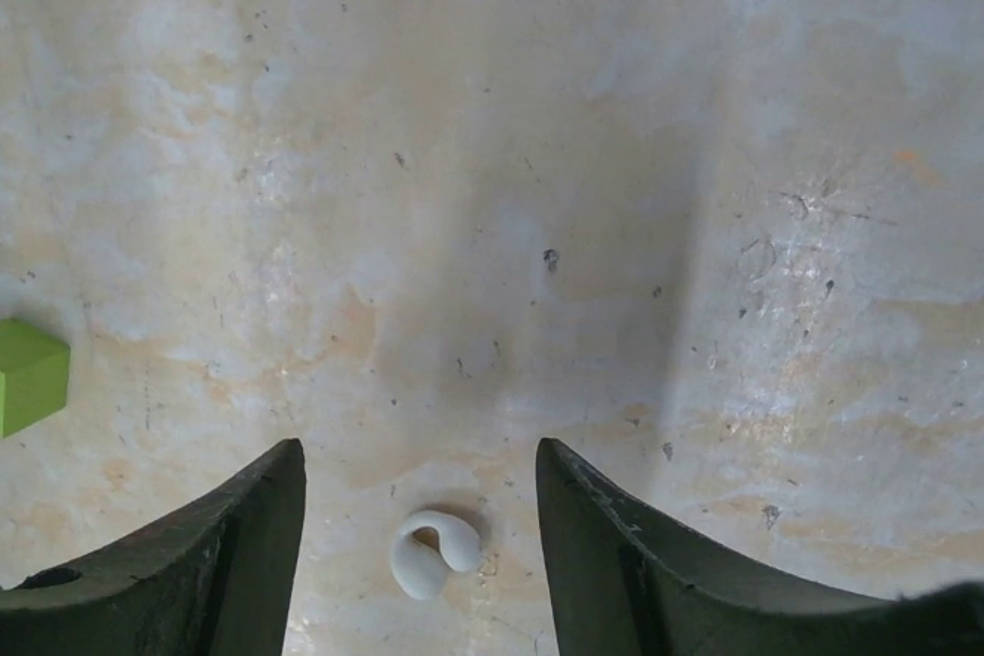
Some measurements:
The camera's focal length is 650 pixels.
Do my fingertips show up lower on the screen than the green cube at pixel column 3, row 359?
Yes.
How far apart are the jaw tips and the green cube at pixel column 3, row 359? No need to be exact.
That's about 14 cm.
